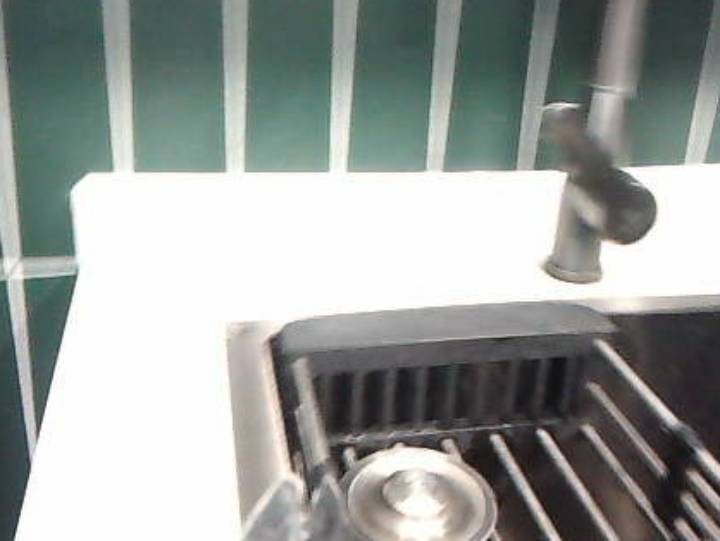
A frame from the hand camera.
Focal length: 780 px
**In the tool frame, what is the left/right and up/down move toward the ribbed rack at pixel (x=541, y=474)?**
Right 10.4 cm, down 30.1 cm.

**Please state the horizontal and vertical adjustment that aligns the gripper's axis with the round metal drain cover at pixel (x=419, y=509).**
Right 2.6 cm, down 26.2 cm.

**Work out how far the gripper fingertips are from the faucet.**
42.1 cm.

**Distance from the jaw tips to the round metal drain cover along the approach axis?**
21.6 cm.

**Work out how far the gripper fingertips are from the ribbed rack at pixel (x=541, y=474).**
42.1 cm.

